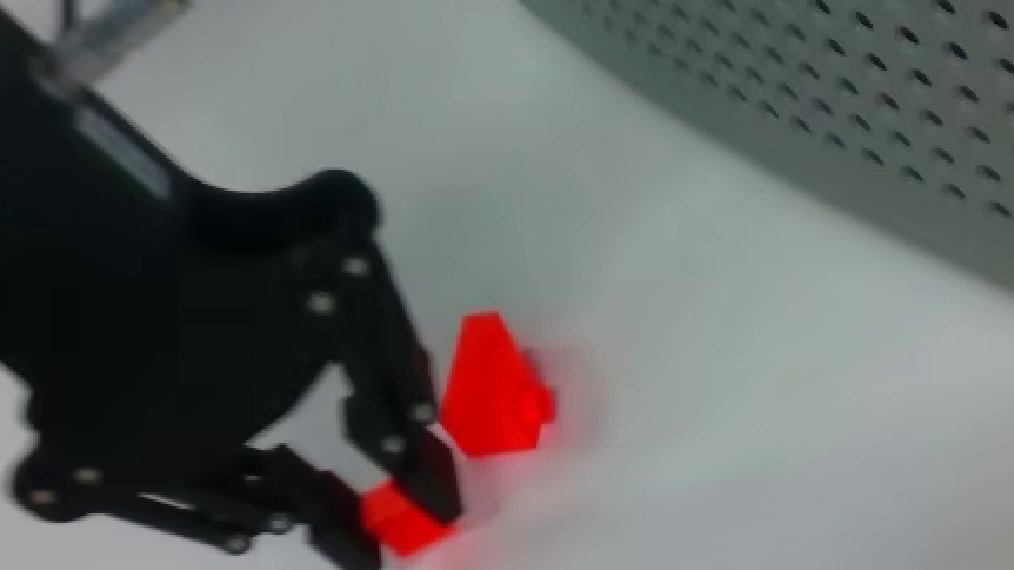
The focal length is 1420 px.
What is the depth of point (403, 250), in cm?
39.0
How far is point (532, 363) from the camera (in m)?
0.34
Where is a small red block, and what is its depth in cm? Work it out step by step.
Position in the image: (497, 403)
Edges: (497, 314), (497, 453)
Apparent size = 453 − 314 = 139 px
Physical size ≈ 3.2 cm
Depth = focal length × physical size ÷ apparent size = 1420 × 3.2 ÷ 139 = 32.7 cm
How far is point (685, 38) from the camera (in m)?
0.32
